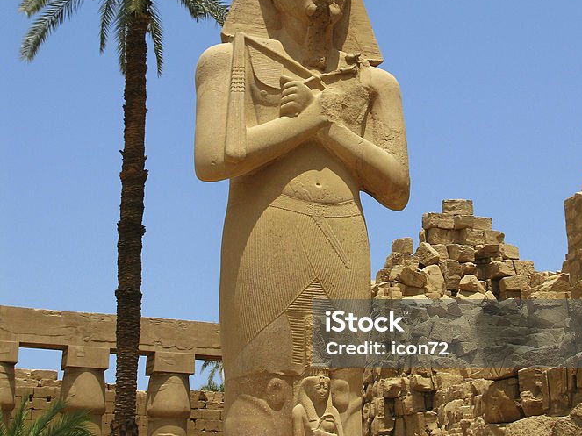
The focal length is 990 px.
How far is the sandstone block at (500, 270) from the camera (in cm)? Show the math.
Opposite edges: (485, 273), (515, 268)
Physical size ~ 41.1 cm
Size in pixels = sqrt((515 - 485)**2 + (273 - 268)**2) = 30 px
Distance = focal length * physical size / size in pixels = 990 * 41.1 / 30 = 1356.3 cm
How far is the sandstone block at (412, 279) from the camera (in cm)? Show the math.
Opposite edges: (399, 274), (426, 284)
Physical size ~ 37.2 cm
Size in pixels = sqrt((426 - 399)**2 + (284 - 274)**2) = 29 px
Distance = focal length * physical size / size in pixels = 990 * 37.2 / 29 = 1269.9 cm
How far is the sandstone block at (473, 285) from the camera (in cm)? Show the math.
Opposite edges: (458, 290), (487, 290)
Physical size ~ 37.9 cm
Size in pixels = 487 - 458 = 29 px
Distance = focal length * physical size / size in pixels = 990 * 37.9 / 29 = 1293.8 cm
